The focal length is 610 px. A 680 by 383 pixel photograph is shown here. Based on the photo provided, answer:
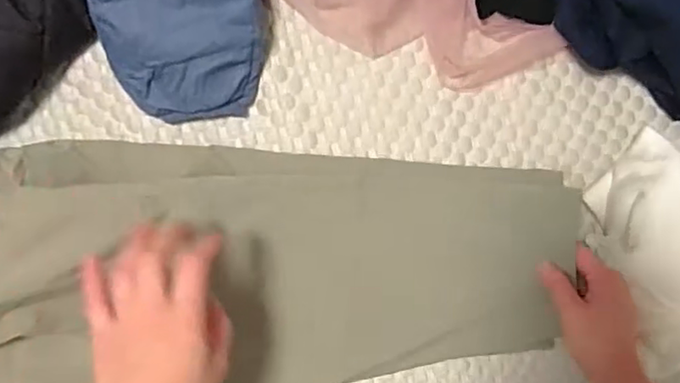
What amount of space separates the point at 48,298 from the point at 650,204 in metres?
0.506

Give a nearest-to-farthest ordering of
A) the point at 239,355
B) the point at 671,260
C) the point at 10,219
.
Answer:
the point at 671,260 → the point at 10,219 → the point at 239,355

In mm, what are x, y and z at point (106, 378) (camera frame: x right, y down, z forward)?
(-149, 124, 446)

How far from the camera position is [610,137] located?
0.549 m

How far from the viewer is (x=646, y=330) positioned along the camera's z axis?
19.76 inches

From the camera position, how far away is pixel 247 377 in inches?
23.56

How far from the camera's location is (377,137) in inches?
22.37

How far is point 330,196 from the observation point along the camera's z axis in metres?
0.579

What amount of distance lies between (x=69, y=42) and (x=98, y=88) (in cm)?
4.3

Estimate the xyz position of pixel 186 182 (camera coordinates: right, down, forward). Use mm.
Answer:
(-125, -8, 553)

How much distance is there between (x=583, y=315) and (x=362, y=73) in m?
0.290

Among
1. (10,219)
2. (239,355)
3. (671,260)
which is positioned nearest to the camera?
(671,260)

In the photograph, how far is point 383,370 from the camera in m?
0.586

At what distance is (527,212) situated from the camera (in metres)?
0.555

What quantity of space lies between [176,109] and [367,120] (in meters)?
0.163

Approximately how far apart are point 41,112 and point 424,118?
34.0cm

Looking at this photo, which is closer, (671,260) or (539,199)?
(671,260)

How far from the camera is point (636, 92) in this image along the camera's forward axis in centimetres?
54.1

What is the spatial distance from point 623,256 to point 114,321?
411 millimetres

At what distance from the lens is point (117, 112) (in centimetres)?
58.6

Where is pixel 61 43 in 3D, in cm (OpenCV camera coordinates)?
(-22.9, -12.7, 56.7)

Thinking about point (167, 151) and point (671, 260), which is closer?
point (671, 260)
